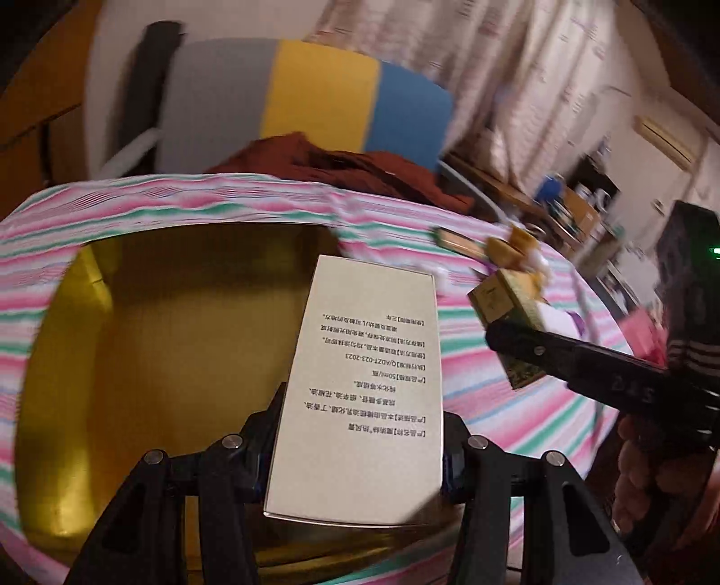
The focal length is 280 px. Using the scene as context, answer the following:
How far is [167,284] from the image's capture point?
22.6cm

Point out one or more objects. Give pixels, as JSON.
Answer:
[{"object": "open yellow box", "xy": [68, 360]}]

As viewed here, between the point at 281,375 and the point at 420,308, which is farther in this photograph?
the point at 281,375

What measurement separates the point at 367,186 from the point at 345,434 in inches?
23.61

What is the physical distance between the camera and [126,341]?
175mm

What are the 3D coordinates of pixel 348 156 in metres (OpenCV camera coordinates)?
(-0.014, -0.373, 0.578)

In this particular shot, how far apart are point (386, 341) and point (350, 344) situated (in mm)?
13

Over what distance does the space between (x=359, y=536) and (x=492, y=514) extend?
13.5 cm

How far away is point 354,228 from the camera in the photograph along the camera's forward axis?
1.273ft

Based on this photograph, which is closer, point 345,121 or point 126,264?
point 126,264

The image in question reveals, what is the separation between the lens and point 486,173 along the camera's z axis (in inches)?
46.47

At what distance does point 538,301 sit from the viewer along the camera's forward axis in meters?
0.354

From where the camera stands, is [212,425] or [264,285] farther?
[264,285]

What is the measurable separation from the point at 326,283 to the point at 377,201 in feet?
1.399

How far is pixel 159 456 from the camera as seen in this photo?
6.3 cm

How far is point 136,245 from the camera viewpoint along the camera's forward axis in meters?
0.200

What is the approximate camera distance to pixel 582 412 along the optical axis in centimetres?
27.2

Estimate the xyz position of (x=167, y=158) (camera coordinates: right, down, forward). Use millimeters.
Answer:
(-629, -525, 662)
